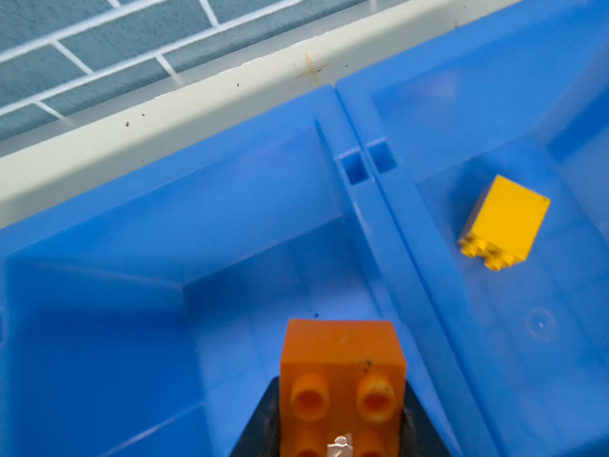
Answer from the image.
Question: Is pulling the yellow brick at (507, 217) to the left in the photo a way to move it away from the orange brick at (342, 365)?
Answer: no

Question: In pixel coordinates with the origin at the top-left and y increasing downward, which has the smaller y value: the yellow brick at (507, 217) or the orange brick at (342, 365)?
Answer: the yellow brick

Question: If the wrist rolled 180 degrees so the camera is upside down, would the yellow brick at (507, 217) show up to the right or left of the orange brick at (342, 365)?
Answer: left

Question: If you crop this photo from the bottom edge upward, is the yellow brick at (507, 217) the last of the two to be cut away, compared with the orange brick at (342, 365)?
Answer: yes

Question: If the two objects were slid sideways until they lined up along the camera's line of sight, which would be blocked from view, the orange brick at (342, 365) or the yellow brick at (507, 217)?
Answer: the yellow brick

Question: To bring the camera into contact with one of the yellow brick at (507, 217) or the orange brick at (342, 365), which needs more travel?
Answer: the yellow brick

